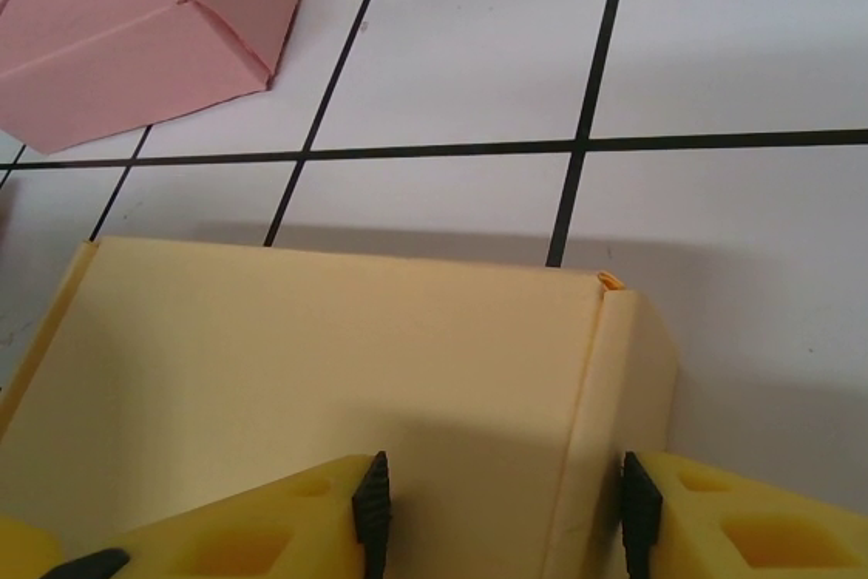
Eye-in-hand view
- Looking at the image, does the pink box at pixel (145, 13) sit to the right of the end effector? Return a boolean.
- false
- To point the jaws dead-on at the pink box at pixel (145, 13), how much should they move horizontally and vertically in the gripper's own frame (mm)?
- Move the gripper 123 mm left and 56 mm up.
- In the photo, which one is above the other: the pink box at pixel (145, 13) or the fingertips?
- In the photo, the pink box at pixel (145, 13) is above the fingertips.
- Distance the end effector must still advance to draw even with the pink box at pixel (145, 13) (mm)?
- About 157 mm, forward only.
